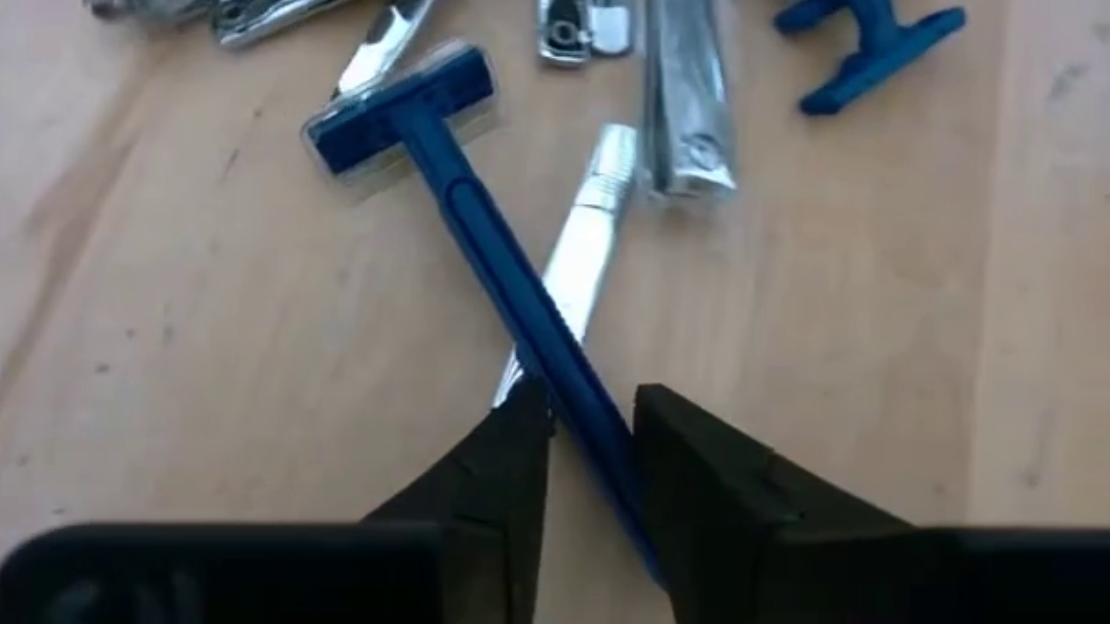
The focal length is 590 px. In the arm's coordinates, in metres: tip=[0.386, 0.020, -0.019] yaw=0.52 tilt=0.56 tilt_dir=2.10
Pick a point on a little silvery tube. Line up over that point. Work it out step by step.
Little silvery tube: pixel (573, 265)
Where the gripper would land: (586, 402)
Gap right in the picture ≈ -0.003 m
Gap up in the picture ≈ 0.023 m
Picture right, in the arm's axes = (cos(yaw), sin(yaw)) = (cos(0.52), sin(0.52)) = (0.868, 0.497)
Picture up, in the arm's axes = (-sin(yaw), cos(yaw)) = (-0.497, 0.868)
Move = gap right · picture right + gap up · picture up = -0.003 · (0.868, 0.497) + 0.023 · (-0.497, 0.868) = (-0.014, 0.018) m
New position = tip + move = (0.386, 0.020) + (-0.014, 0.018) = (0.372, 0.038) m
Distance to move = √((-0.014)² + 0.018²) = 0.023 m
Lined up before moving (within 0.02 m)? 0.023 ≥ 0.02, so no
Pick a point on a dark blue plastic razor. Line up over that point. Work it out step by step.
Dark blue plastic razor: pixel (458, 197)
Where the gripper would land: (586, 402)
Gap right in the picture ≈ -0.023 m
Gap up in the picture ≈ 0.033 m
Picture right, in the arm's axes = (cos(yaw), sin(yaw)) = (cos(0.52), sin(0.52)) = (0.868, 0.497)
Picture up, in the arm's axes = (-sin(yaw), cos(yaw)) = (-0.497, 0.868)
Move = gap right · picture right + gap up · picture up = -0.023 · (0.868, 0.497) + 0.033 · (-0.497, 0.868) = (-0.036, 0.017) m
New position = tip + move = (0.386, 0.020) + (-0.036, 0.017) = (0.350, 0.037) m
Distance to move = √((-0.036)² + 0.017²) = 0.040 m
Lined up before moving (within 0.02 m)? 0.040 ≥ 0.02, so no
